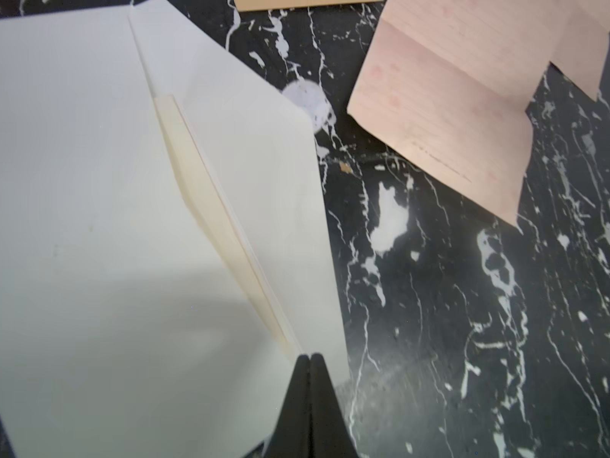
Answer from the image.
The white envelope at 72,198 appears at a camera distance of 4.6 inches.
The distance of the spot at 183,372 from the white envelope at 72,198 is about 3.5 inches.
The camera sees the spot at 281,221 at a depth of 5.3 inches.
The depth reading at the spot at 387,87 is 6.6 inches.
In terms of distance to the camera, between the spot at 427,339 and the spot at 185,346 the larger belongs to the spot at 427,339.
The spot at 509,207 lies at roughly 7.0 inches from the camera.
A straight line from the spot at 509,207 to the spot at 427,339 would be 4.3 inches long.
